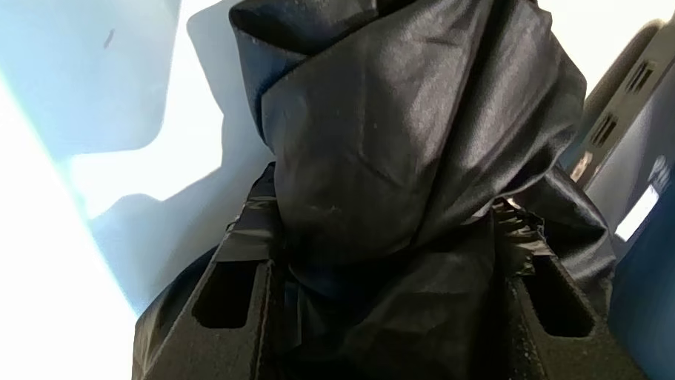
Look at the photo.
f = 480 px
distance between pixel column 135, row 215 and pixel column 226, row 65 (centimetres) ... 5
nearer the camera, pixel column 21, row 76 or pixel column 110, row 233 ... pixel column 21, row 76
depth at pixel column 135, row 215 (centimetres) ... 14
depth reading for pixel column 183, row 54 (centimetres) ... 12
